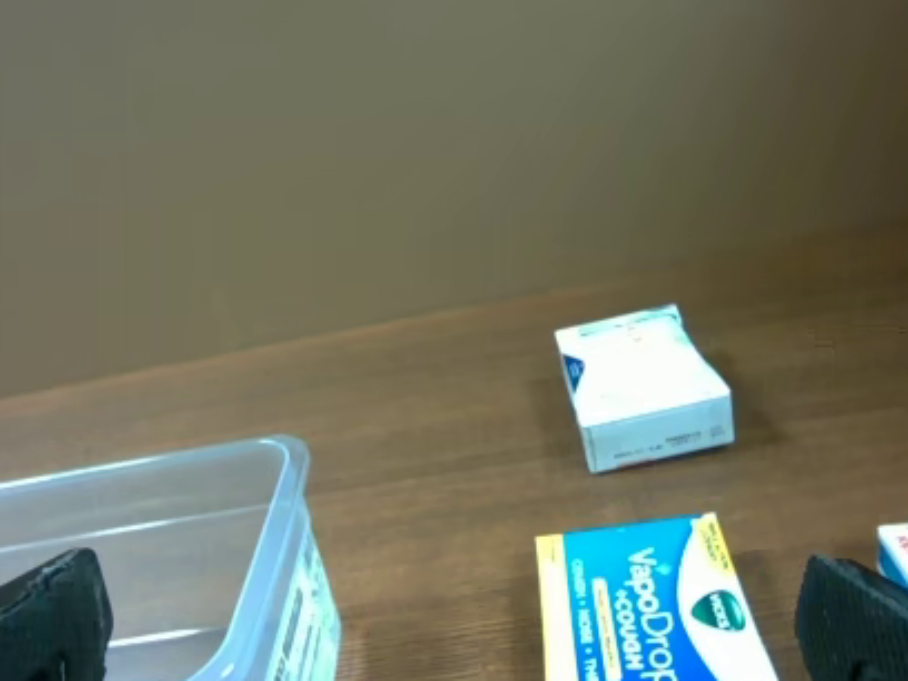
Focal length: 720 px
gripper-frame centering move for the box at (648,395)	3.7 in to the right and 4.9 in down
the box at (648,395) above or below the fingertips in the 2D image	above
